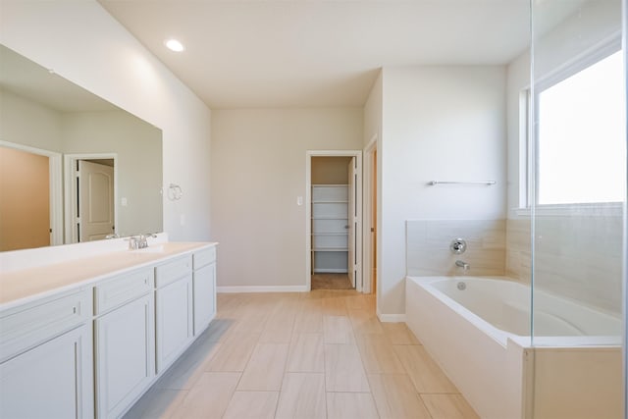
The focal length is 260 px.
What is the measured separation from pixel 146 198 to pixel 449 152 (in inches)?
115

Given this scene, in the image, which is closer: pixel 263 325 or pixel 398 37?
pixel 398 37

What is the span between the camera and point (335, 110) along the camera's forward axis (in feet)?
12.0

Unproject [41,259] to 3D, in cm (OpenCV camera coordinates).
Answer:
(-152, 28, 144)

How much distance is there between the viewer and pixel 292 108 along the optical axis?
143 inches

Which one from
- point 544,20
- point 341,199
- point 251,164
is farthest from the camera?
point 341,199

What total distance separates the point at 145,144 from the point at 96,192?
2.14ft

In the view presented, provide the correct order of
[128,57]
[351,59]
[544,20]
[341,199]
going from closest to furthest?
1. [544,20]
2. [128,57]
3. [351,59]
4. [341,199]

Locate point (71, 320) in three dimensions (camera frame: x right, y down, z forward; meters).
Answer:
(-1.02, 0.47, 1.09)

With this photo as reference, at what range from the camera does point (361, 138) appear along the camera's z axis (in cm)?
368

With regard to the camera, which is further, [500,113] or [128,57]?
[500,113]

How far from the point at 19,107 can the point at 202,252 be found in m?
1.45

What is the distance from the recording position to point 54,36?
153 cm

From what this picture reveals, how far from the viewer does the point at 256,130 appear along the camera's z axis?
12.0 feet

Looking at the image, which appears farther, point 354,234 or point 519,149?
point 354,234

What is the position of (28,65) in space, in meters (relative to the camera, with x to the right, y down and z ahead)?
(-1.53, -0.77, 1.39)

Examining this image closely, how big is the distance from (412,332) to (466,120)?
216cm

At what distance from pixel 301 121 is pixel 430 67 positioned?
1711 millimetres

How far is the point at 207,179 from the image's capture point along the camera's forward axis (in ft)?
11.6

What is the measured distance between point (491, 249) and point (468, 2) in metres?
2.16

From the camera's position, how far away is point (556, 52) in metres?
1.49

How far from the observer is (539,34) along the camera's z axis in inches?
58.3

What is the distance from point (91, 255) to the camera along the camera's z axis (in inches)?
69.3
